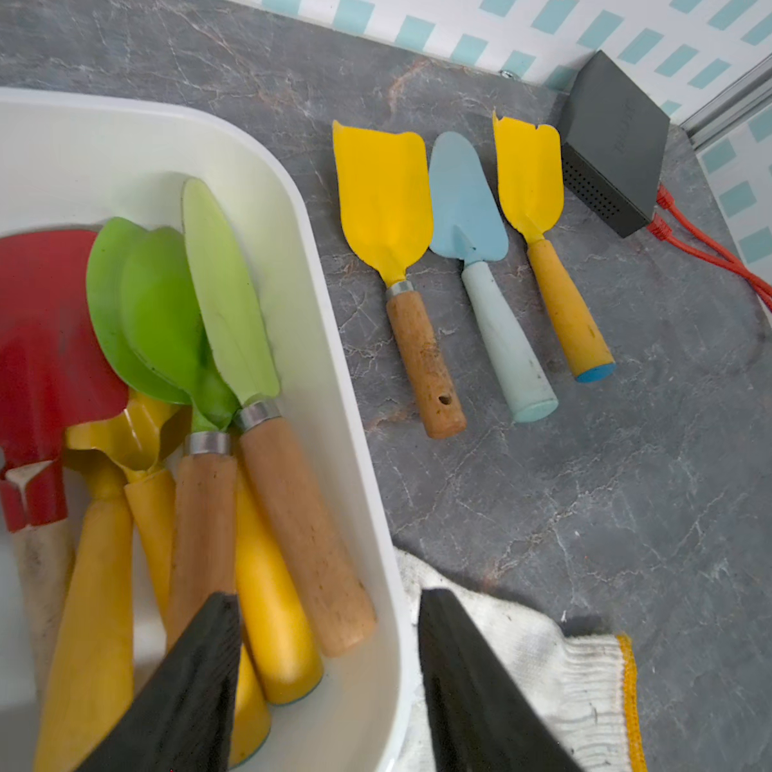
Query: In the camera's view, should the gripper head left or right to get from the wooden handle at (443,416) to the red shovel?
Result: Left
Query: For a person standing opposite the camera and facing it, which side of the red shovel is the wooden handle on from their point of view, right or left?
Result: Left
